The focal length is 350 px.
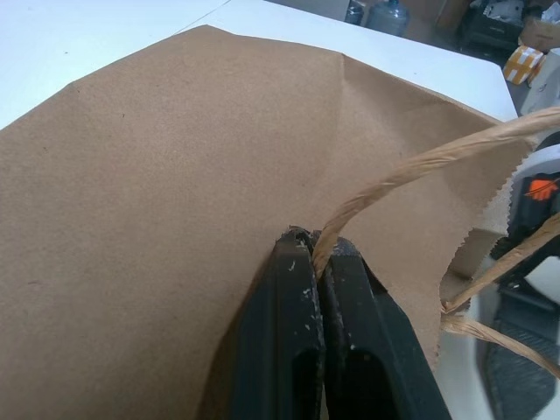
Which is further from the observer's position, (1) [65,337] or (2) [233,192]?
(2) [233,192]

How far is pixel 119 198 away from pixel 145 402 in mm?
52

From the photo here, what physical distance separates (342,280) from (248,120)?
0.077m

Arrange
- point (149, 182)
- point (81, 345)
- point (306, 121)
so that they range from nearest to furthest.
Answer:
point (81, 345) < point (149, 182) < point (306, 121)

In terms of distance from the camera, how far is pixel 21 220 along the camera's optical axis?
0.276ft

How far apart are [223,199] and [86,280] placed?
42 millimetres

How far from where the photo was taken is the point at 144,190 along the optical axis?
9.8 cm

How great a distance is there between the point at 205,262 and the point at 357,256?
4.0cm

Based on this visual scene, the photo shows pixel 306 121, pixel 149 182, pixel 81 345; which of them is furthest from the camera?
pixel 306 121

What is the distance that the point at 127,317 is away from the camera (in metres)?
0.078

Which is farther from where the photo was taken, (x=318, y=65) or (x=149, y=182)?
(x=318, y=65)

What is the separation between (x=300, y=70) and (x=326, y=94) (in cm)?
1.7

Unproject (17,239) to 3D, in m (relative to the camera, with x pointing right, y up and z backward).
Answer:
(-0.063, -0.006, -0.082)

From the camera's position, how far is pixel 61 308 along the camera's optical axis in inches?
2.99

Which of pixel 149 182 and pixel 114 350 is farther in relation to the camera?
pixel 149 182

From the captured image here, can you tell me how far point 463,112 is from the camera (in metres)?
0.140

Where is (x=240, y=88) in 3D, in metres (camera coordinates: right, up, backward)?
(-0.015, 0.048, -0.134)

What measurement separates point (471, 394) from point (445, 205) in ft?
0.365

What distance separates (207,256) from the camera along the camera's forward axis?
0.091m

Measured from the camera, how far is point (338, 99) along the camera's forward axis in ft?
0.472

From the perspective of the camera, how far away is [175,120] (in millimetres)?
115

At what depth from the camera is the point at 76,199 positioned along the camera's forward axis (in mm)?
90

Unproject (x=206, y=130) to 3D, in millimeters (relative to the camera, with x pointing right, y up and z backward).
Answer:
(-25, 28, -117)
